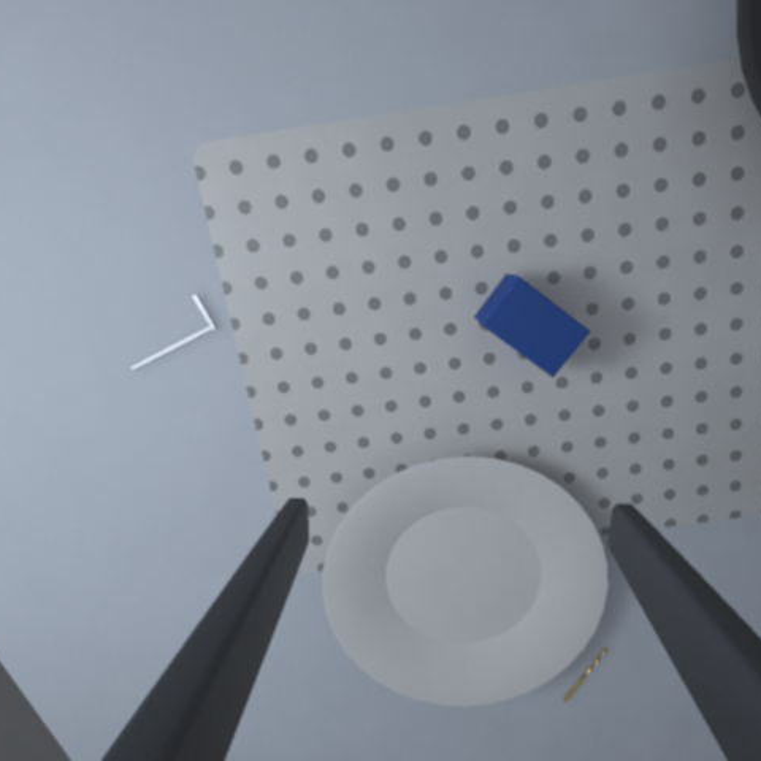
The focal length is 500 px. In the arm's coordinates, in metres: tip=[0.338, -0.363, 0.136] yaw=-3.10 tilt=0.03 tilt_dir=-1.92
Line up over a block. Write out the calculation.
Block: at (531, 324)
Spot straight below the gripper: (441, 392)
Offset right in the picture ≈ 0.042 m
Offset up in the picture ≈ 0.044 m
Picture right, in the arm's axes = (cos(yaw), sin(yaw)) = (cos(-3.10), sin(-3.10)) = (-0.999, -0.042)
Picture up, in the arm's axes = (-sin(yaw), cos(yaw)) = (0.042, -0.999)
Move = offset right × picture right + offset up × picture up = 0.042 × (-0.999, -0.042) + 0.044 × (0.042, -0.999) = (-0.040, -0.046) m
Goal = tip + move = (0.338, -0.363) + (-0.040, -0.046) = (0.298, -0.409) m
Length of the move = √((-0.040)² + (-0.046)²) = 0.061 m
Lined up already (within 0.02 m)? 0.061 ≥ 0.02, so no
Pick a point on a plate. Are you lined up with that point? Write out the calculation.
Plate: at (465, 581)
Spot straight below the gripper: (441, 392)
Offset right in the picture ≈ 0.017 m
Offset up in the picture ≈ -0.123 m
Picture right, in the arm's axes = (cos(yaw), sin(yaw)) = (cos(-3.10), sin(-3.10)) = (-0.999, -0.042)
Picture up, in the arm's axes = (-sin(yaw), cos(yaw)) = (0.042, -0.999)
Move = offset right × picture right + offset up × picture up = 0.017 × (-0.999, -0.042) + (-0.123) × (0.042, -0.999) = (-0.022, 0.122) m
Goal = tip + move = (0.338, -0.363) + (-0.022, 0.122) = (0.316, -0.241) m
Length of the move = √((-0.022)² + 0.122²) = 0.124 m
Lined up (within 0.02 m)? 0.124 ≥ 0.02, so no
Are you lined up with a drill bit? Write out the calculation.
Drill bit: at (584, 676)
Spot straight below the gripper: (441, 392)
Offset right in the picture ≈ 0.099 m
Offset up in the picture ≈ -0.197 m
Picture right, in the arm's axes = (cos(yaw), sin(yaw)) = (cos(-3.10), sin(-3.10)) = (-0.999, -0.042)
Picture up, in the arm's axes = (-sin(yaw), cos(yaw)) = (0.042, -0.999)
Move = offset right × picture right + offset up × picture up = 0.099 × (-0.999, -0.042) + (-0.197) × (0.042, -0.999) = (-0.107, 0.193) m
Goal = tip + move = (0.338, -0.363) + (-0.107, 0.193) = (0.231, -0.170) m
Length of the move = √((-0.107)² + 0.193²) = 0.221 m
Lined up (within 0.02 m)? 0.221 ≥ 0.02, so no
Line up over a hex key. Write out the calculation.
Hex key: at (181, 341)
Spot straight below the gripper: (441, 392)
Offset right in the picture ≈ -0.147 m
Offset up in the picture ≈ 0.028 m
Picture right, in the arm's axes = (cos(yaw), sin(yaw)) = (cos(-3.10), sin(-3.10)) = (-0.999, -0.042)
Picture up, in the arm's axes = (-sin(yaw), cos(yaw)) = (0.042, -0.999)
Move = offset right × picture right + offset up × picture up = -0.147 × (-0.999, -0.042) + 0.028 × (0.042, -0.999) = (0.148, -0.022) m
Goal = tip + move = (0.338, -0.363) + (0.148, -0.022) = (0.486, -0.385) m
Length of the move = √(0.148² + (-0.022)²) = 0.150 m
Lined up already (within 0.02 m)? 0.150 ≥ 0.02, so no
